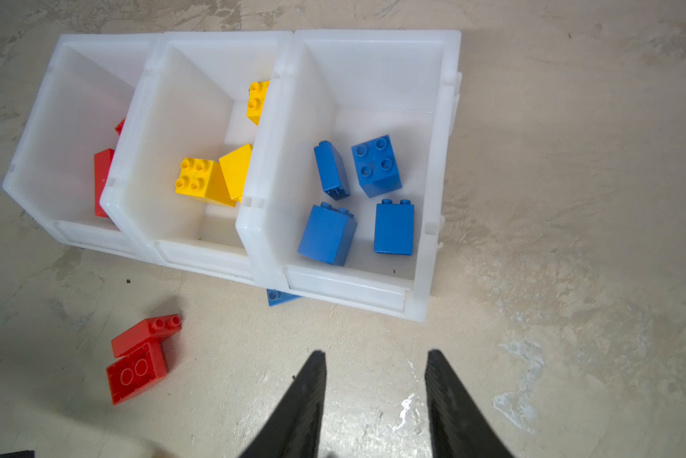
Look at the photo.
Which edge of the image, right or left, should be trimmed inward to remove the blue lego brick at (331, 225) while keeping the yellow brick at (199, 182)?

right

If one person said the yellow brick at (199, 182) is left of the blue lego brick at (331, 225) and another said the blue lego brick at (331, 225) is left of the yellow brick at (199, 182), which claim would be wrong, the first claim or the second claim?

the second claim

